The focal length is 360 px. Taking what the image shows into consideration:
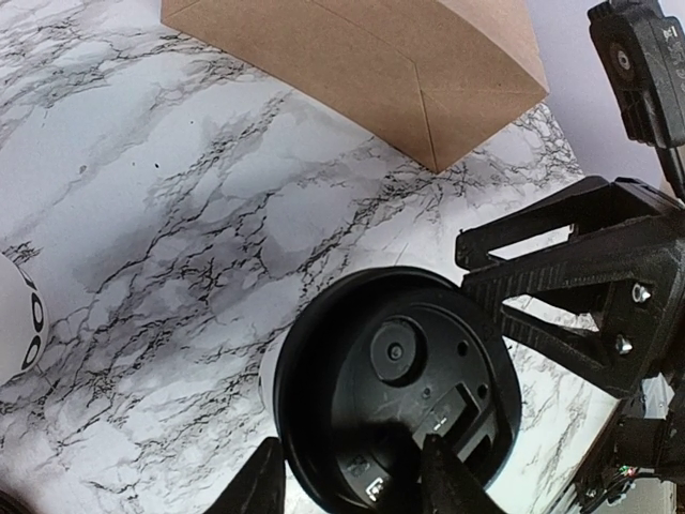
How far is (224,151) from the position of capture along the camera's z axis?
0.705 feet

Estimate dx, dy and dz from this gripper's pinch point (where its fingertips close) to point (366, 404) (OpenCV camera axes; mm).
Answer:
(4, -15, 0)

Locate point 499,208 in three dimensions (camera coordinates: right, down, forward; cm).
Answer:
(13.7, -5.1, 30.8)

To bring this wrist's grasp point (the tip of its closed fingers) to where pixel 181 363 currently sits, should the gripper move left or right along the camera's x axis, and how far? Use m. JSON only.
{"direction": "left", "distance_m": 0.093}

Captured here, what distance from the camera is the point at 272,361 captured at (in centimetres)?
20.0

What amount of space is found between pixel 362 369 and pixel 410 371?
17 mm

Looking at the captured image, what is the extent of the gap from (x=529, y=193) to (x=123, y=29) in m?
0.396

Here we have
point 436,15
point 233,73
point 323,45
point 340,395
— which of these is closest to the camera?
point 340,395

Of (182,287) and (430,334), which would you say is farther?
(182,287)

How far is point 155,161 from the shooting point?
19.5 centimetres

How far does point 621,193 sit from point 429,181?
169mm

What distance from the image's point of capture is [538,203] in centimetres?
14.1

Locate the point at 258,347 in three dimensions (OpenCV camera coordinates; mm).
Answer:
(-52, 47, 199)

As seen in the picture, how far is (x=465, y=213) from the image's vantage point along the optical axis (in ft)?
0.943

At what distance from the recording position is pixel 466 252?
0.498 ft

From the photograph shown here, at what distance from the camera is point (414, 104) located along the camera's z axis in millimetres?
228

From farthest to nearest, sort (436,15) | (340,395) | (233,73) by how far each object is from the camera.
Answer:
1. (233,73)
2. (436,15)
3. (340,395)

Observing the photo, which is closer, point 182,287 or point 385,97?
point 182,287

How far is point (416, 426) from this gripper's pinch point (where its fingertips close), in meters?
0.020

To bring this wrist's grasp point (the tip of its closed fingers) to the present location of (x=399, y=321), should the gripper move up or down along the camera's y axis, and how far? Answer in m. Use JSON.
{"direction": "up", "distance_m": 0.036}

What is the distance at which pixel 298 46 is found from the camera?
0.213 m

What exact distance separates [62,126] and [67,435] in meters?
0.187

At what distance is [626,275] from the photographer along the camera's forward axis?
3.62 inches

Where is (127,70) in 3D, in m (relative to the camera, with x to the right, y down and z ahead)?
(-0.155, -0.136, 0.196)

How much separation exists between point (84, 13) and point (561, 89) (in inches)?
23.09

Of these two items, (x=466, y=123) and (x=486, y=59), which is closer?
(x=486, y=59)

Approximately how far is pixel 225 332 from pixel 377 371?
4.88 inches
